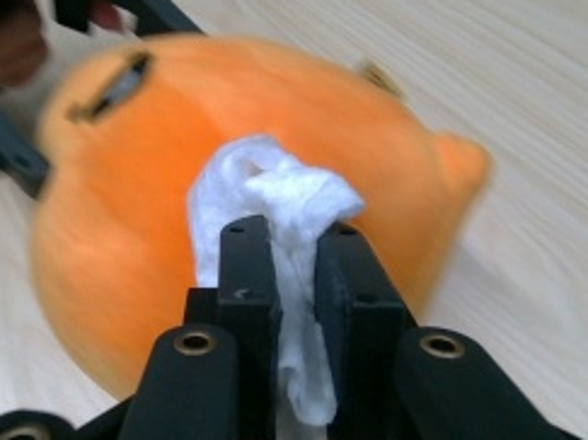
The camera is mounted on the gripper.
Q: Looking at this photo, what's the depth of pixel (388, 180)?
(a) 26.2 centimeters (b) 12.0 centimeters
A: b
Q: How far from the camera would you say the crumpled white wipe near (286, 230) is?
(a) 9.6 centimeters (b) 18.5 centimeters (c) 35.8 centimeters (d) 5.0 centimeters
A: a
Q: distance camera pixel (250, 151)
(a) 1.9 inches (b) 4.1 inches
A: b
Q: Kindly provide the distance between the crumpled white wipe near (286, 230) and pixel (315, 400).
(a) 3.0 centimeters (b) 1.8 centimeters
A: a
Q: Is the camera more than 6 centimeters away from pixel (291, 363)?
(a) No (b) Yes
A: b
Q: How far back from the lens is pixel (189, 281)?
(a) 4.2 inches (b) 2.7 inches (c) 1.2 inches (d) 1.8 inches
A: a
